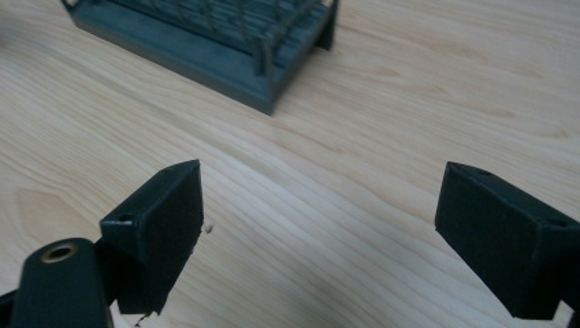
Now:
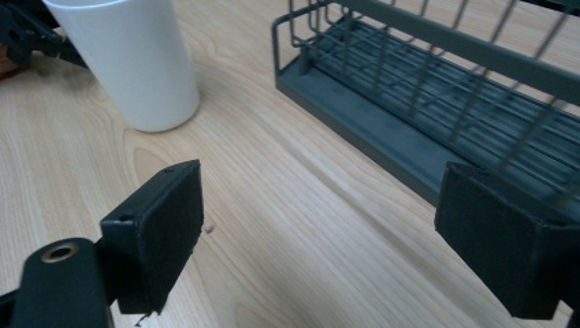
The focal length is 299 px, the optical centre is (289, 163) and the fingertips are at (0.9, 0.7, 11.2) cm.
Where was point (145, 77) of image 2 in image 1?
out of view
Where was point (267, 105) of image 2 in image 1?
[65, 41]
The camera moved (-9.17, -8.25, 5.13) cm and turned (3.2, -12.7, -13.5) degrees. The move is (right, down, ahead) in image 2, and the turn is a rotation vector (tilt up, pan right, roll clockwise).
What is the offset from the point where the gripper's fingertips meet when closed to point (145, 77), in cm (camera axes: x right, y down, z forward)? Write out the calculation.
Same point in image 1: out of view, so can't triangulate
Estimated depth ≈ 20.3 cm
Right of the camera = (x − centre x) × depth ÷ focal length = (145 − 289) × 20.3 ÷ 299 = -9.8 cm
Down from the camera = (y − centre y) × depth ÷ focal length = (77 − 163) × 20.3 ÷ 299 = -5.8 cm
Offset = (right, down, depth) − fingertips = (-9.8, -5.8, 20.3) − (0.9, 0.7, 11.2) = (-10.7, -6.5, 9.1) cm
Between the fingers? no
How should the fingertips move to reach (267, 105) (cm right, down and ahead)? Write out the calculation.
Same point in image 1: (65, 41)
Lens distortion: small
Without the rotation = (65, 41) rotated by (-3.2, 12.7, 13.5) degrees = (185, 38)
Disparity in x = 185 − 267 = -82 px
Pixels from centre = 185 − 289 = -104 px
Depth = (focal length × move right − pixels from centre × move ahead) ÷ disparity = (299 × (-9.17) − (-104) × 5.13) ÷ (-82) = (-2741.83 − (-533.52)) ÷ (-82) = -2208.31 ÷ (-82) = 26.9 cm
Right of the camera = (x − centre x) × depth ÷ focal length = (267 − 289) × 26.9 ÷ 299 = -2.0 cm
Down from the camera = (y − centre y) × depth ÷ focal length = (105 − 163) × 26.9 ÷ 299 = -5.2 cm
Offset = (right, down, depth) − fingertips = (-2.0, -5.2, 26.9) − (0.9, 0.7, 11.2) = (-2.9, -5.9, 15.7) cm
Between the fingers? no
